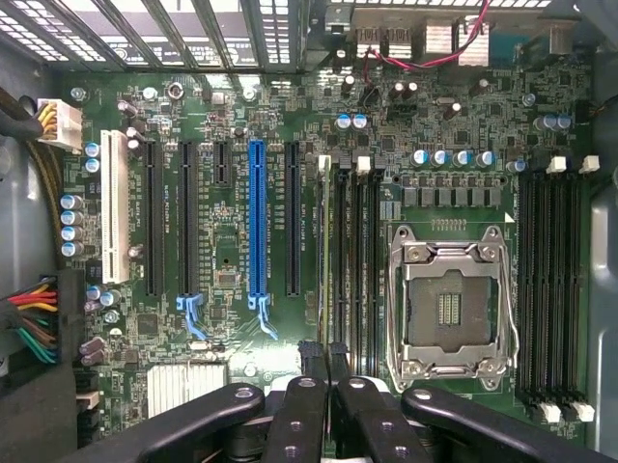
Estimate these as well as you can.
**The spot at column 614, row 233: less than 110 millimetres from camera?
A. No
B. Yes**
A.

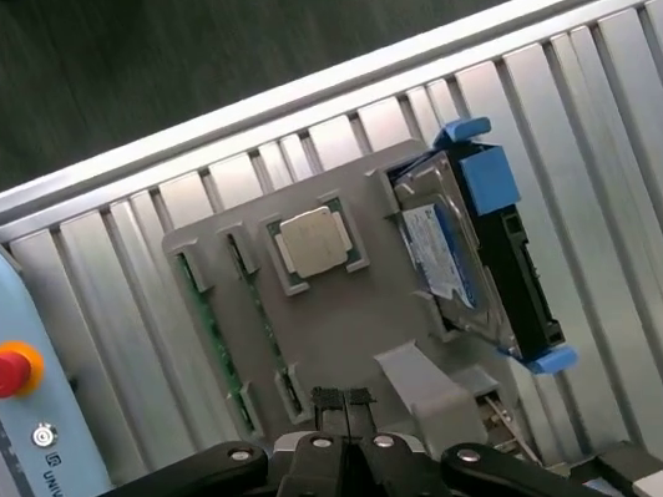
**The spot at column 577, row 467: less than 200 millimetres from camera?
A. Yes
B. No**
B.

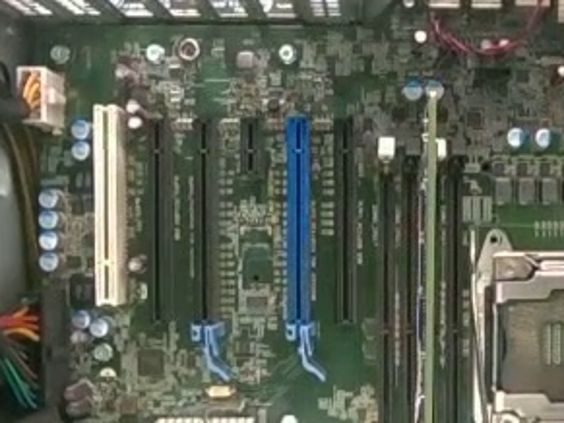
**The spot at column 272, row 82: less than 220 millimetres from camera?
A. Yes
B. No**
B.

